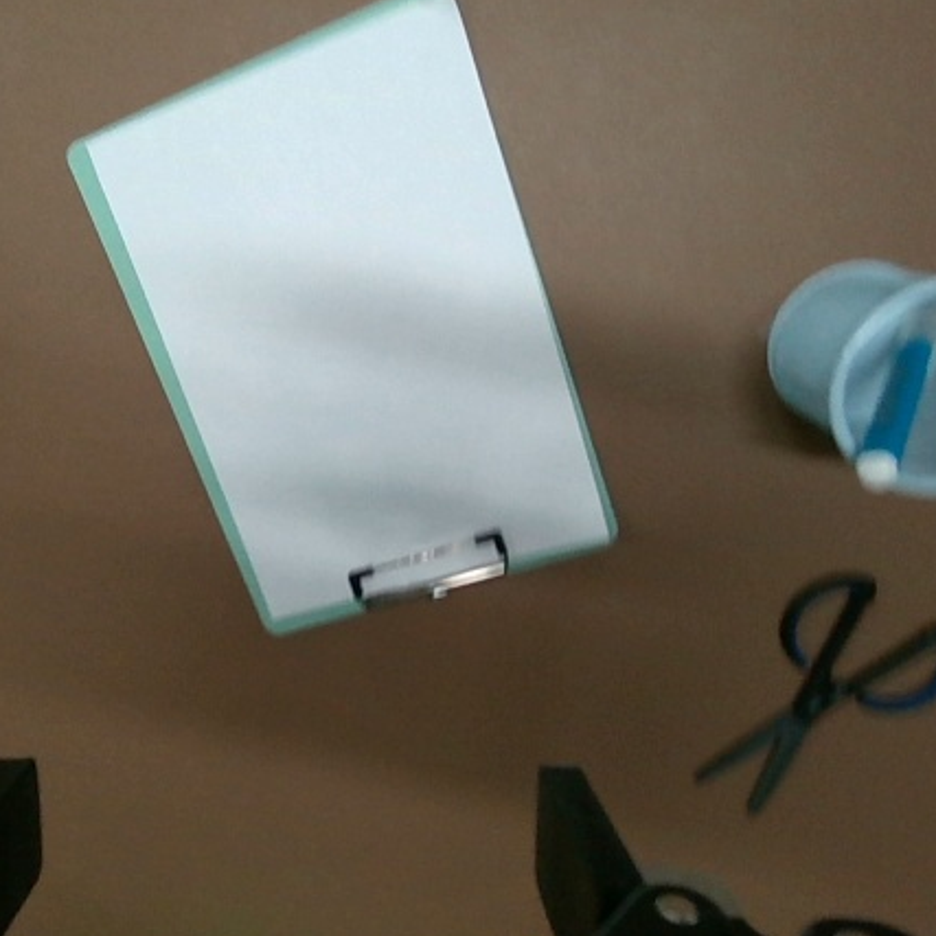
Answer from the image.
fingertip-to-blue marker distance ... 11.8 in
